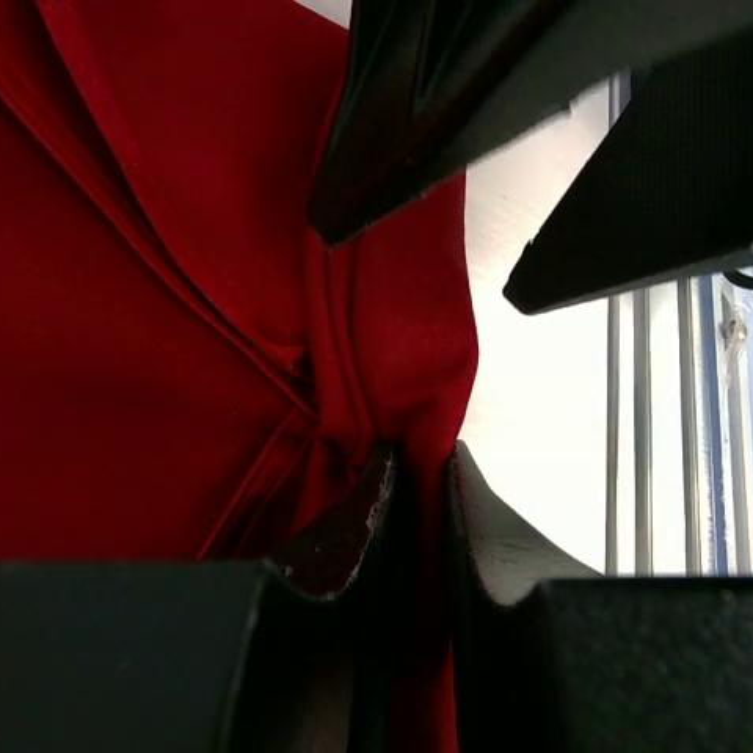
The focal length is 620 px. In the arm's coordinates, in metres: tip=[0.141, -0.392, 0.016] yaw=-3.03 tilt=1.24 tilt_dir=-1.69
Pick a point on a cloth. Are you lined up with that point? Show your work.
Cloth: pixel (156, 375)
Spot straight below the gripper: (417, 455)
Error right in the picture ~ -0.059 m
Error up in the picture ~ 0.014 m
Picture right, in the arm's axes = (cos(yaw), sin(yaw)) = (cos(-3.03), sin(-3.03)) = (-0.994, -0.111)
Picture up, in the arm's axes = (-sin(yaw), cos(yaw)) = (0.111, -0.994)
Move = error right * picture right + error up * picture up = -0.059 * (-0.994, -0.111) + 0.014 * (0.111, -0.994) = (0.060, -0.007) m
New position = tip + move = (0.141, -0.392) + (0.060, -0.007) = (0.201, -0.399) m
Length of the move = sqrt(0.060**2 + (-0.007)**2) = 0.060 m
Lined up (within 0.02 m)? 0.060 >= 0.02, so no
